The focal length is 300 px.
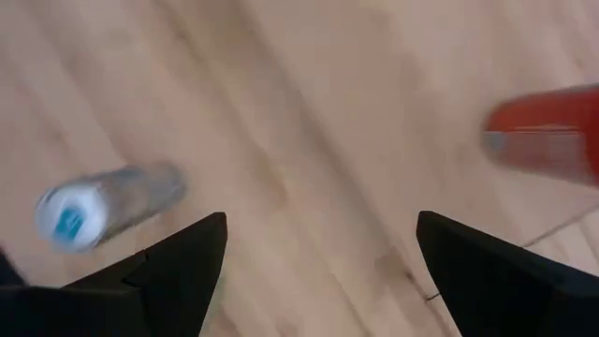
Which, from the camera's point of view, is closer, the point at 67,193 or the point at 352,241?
the point at 67,193

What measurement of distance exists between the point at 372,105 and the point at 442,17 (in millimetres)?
92

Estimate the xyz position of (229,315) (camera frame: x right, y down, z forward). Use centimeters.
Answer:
(-8.0, 17.2, 35.8)

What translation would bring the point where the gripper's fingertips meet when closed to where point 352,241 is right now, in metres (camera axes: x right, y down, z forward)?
(0.050, 0.060, 0.225)

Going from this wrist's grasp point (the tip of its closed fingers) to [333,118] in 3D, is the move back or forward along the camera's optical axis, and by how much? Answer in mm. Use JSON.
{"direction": "forward", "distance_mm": 165}

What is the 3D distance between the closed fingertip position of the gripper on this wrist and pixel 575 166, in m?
0.182

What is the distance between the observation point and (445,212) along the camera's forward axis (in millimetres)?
276

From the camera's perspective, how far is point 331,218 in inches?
13.08

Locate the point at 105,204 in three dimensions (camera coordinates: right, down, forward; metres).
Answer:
(-0.134, 0.024, 0.210)

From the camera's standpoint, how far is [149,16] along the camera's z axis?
0.317 metres

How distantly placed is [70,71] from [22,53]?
0.057 meters

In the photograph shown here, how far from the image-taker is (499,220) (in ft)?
0.894

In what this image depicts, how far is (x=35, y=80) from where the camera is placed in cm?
33.6

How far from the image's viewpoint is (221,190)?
337 mm

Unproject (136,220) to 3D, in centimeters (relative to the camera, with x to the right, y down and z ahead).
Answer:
(-13.4, 4.1, 25.0)

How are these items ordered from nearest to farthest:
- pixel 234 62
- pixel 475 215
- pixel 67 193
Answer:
pixel 67 193 < pixel 475 215 < pixel 234 62

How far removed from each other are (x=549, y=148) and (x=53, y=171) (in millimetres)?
477

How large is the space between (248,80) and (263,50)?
35mm

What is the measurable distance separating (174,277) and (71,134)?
36.0 cm

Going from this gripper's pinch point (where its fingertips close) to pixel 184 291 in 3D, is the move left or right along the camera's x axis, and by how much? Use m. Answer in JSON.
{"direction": "left", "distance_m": 0.039}

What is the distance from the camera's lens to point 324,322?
350 mm

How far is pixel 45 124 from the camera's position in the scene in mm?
342

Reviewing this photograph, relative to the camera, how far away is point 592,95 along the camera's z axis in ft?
0.586

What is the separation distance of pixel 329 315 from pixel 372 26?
12.00 inches

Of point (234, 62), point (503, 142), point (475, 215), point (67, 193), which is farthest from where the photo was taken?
point (234, 62)

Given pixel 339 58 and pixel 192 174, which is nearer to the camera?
pixel 339 58
